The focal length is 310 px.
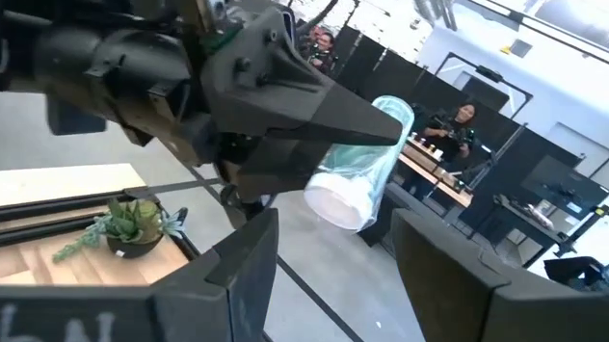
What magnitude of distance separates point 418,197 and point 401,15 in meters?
2.745

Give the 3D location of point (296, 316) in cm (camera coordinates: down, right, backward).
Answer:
(85.0, -4.8, -182.9)

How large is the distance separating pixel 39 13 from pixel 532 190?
3.447 m

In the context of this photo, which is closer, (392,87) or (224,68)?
(224,68)

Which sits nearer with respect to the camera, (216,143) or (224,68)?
(224,68)

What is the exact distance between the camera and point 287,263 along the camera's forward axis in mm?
2191

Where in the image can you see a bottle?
(366,165)

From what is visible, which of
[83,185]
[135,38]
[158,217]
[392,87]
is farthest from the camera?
[392,87]

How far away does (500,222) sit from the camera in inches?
120.62

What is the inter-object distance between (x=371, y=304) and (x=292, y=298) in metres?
0.667

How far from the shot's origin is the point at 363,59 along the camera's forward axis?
12.966 ft

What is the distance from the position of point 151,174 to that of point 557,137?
4.107 m

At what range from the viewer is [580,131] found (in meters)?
3.369

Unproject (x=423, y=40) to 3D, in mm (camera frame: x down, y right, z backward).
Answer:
(-1671, 1530, -4016)

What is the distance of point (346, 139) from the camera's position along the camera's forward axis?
0.131 metres

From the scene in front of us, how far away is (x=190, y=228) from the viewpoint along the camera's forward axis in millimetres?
2054

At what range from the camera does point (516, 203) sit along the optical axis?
2.726 metres

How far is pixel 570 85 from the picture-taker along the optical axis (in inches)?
136.02
